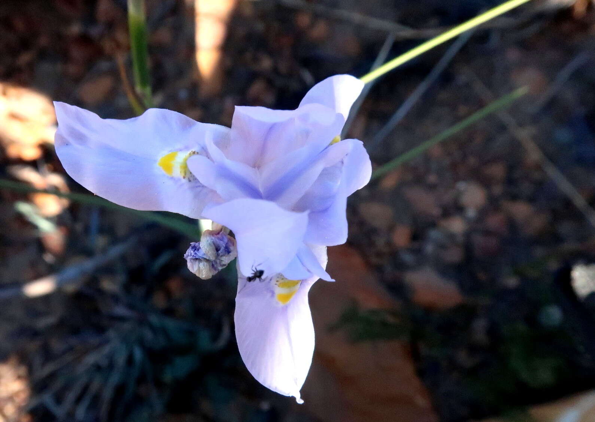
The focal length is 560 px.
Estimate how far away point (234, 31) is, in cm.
20.5
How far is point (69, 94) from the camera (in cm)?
20.2
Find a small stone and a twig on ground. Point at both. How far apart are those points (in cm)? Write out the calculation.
Small stone: pixel (432, 289), depth ≈ 18.0 cm
Twig on ground: pixel (419, 90), depth ≈ 20.6 cm
Difference across the image ≈ 6.9 cm
Depth difference = 20.6 - 18.0 = 2.6 cm
Distance = √(difference across the image² + depth difference²) = √(6.9² + 2.6²) = 7.4 cm
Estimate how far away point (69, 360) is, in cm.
19.0
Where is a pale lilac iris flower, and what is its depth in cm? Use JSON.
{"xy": [240, 196], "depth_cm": 9.9}
